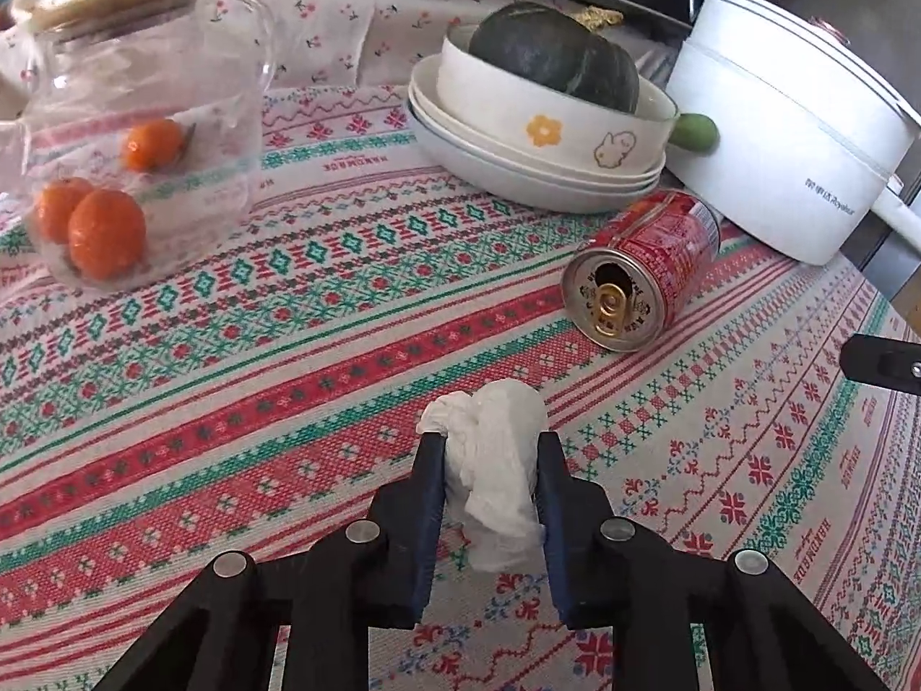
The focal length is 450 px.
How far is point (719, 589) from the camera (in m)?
0.064
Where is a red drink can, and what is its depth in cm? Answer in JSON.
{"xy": [640, 275], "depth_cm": 16.1}
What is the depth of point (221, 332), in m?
0.146
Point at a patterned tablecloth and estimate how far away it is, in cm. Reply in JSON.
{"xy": [216, 351], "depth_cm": 14.0}
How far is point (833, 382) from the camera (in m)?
0.223
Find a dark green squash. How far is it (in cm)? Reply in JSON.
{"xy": [548, 56], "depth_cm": 18.1}
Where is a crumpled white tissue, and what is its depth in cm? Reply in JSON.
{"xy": [498, 466], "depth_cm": 11.2}
